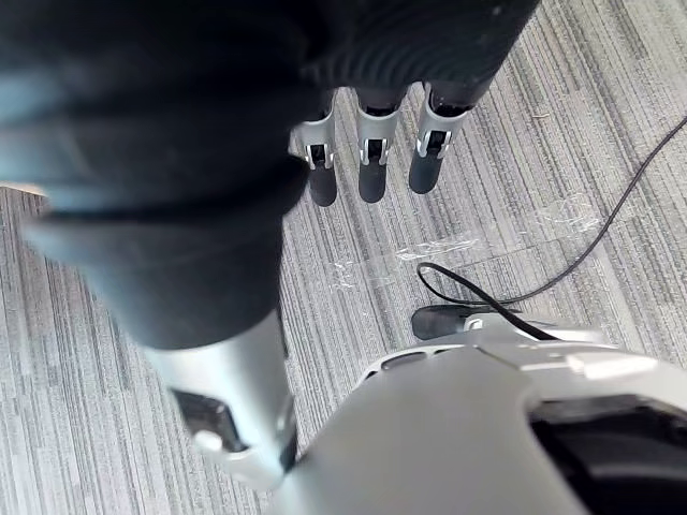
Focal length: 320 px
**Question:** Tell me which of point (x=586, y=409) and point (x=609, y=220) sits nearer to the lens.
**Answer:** point (x=586, y=409)

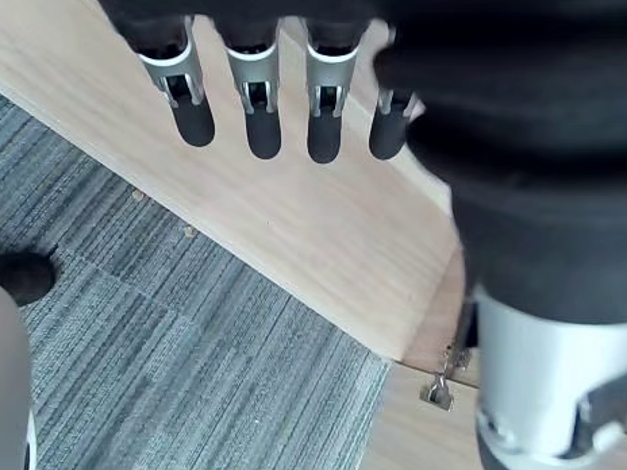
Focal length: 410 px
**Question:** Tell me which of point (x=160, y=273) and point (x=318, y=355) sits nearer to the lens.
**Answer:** point (x=160, y=273)

